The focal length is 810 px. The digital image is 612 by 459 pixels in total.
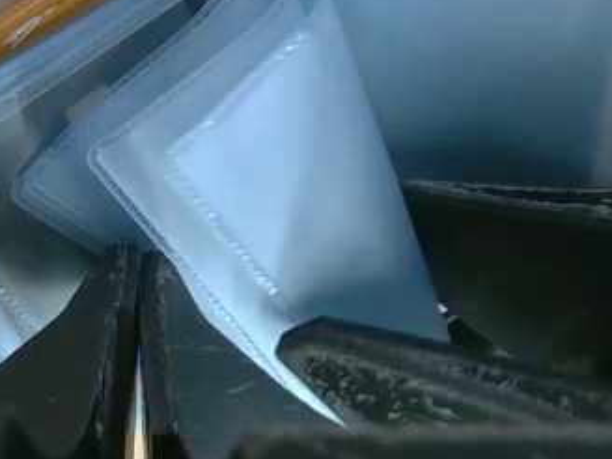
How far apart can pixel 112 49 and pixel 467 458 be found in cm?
10.8

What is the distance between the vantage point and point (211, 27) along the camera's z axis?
0.132 metres

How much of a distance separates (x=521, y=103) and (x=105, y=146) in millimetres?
77

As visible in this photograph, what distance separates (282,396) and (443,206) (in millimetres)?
88

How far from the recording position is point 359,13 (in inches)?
5.59

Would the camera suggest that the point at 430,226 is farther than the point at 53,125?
Yes

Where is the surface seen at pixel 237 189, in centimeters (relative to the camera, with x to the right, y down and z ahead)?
(-1.2, -0.7, 13.7)

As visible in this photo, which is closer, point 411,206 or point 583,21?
point 583,21

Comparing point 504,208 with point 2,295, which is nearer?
point 2,295

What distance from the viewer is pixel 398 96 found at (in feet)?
0.503

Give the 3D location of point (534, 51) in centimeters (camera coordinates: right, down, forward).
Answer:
(3.8, -3.1, 14.8)

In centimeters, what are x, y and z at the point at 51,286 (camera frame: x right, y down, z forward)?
(-4.6, 1.1, 14.2)

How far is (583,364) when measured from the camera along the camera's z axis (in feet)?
0.587

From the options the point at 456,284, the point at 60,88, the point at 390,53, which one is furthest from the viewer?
the point at 456,284

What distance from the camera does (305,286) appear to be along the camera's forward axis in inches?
5.94

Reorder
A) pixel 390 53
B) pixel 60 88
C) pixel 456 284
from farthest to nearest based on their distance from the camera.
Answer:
pixel 456 284, pixel 390 53, pixel 60 88

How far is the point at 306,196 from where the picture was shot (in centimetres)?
14.4

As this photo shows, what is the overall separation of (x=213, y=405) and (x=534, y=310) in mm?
108

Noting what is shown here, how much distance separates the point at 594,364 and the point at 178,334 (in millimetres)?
108

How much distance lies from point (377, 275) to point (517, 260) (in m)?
0.028

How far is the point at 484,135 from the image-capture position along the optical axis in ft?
0.530

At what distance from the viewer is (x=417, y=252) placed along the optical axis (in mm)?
166

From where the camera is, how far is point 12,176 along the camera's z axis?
0.128 metres
